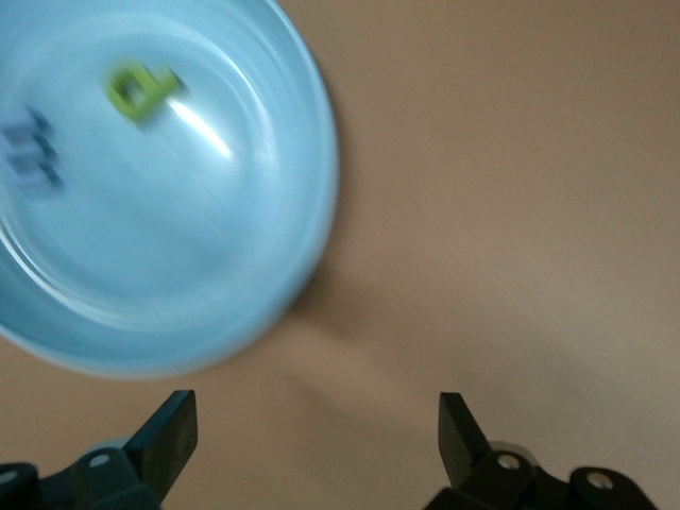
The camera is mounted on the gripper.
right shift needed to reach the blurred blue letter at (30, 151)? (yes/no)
no
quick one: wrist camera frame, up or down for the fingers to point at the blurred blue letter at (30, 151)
To point straight at the blurred blue letter at (30, 151), the robot's hand shifts in its camera picture up.
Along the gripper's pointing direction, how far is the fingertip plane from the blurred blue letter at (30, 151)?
The forward offset of the blurred blue letter at (30, 151) from the gripper's fingertips along the gripper's pointing direction is 4.7 cm.
